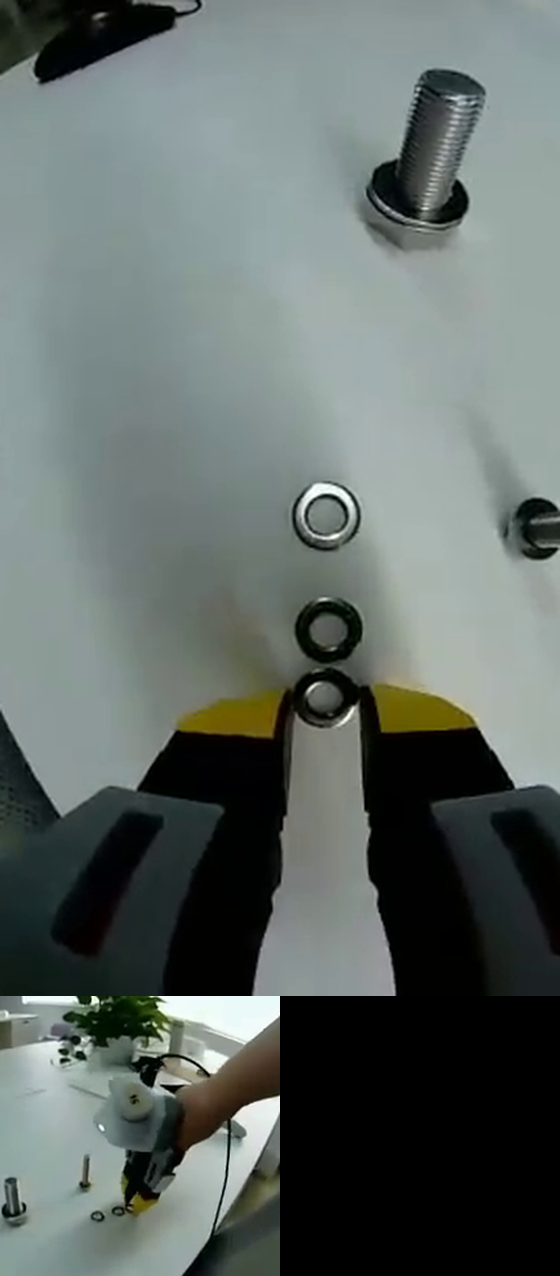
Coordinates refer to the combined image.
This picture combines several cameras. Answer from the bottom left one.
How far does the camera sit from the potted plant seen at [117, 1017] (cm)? 98.1
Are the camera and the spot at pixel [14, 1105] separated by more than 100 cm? no
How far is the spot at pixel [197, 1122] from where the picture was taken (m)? 0.300
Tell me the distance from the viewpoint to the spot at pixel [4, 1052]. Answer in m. 1.150
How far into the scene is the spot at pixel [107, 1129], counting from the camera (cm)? 28.0
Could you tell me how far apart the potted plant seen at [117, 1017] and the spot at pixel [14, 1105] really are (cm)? 56.3
